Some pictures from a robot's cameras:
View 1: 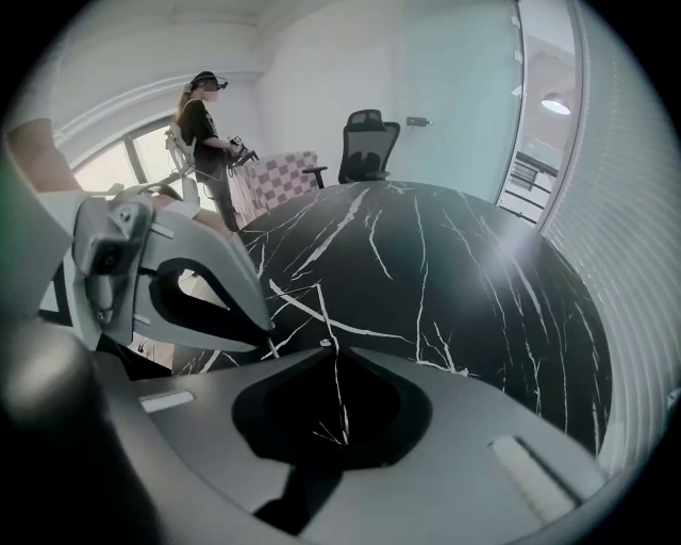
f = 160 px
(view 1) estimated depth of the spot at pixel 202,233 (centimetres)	7.4
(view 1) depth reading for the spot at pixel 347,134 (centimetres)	122.9
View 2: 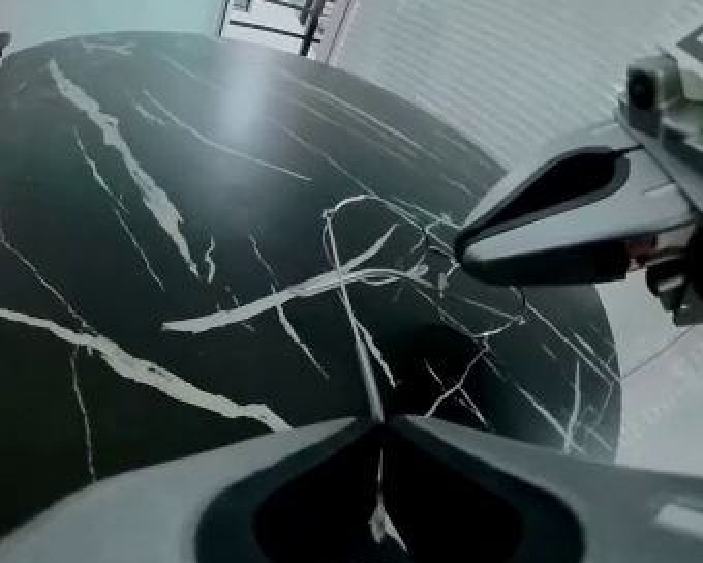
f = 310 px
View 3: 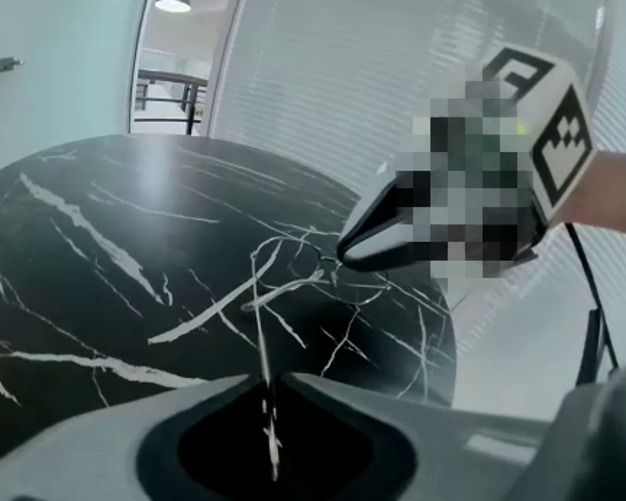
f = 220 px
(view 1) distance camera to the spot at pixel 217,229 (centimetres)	8.4
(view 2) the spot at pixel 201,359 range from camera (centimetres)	12.4
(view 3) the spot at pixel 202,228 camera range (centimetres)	21.9
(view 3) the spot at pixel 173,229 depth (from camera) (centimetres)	19.8
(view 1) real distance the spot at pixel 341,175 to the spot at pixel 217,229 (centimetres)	164.4
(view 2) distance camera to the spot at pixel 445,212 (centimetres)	29.8
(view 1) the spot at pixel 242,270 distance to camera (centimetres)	9.3
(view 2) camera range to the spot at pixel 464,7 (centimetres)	51.7
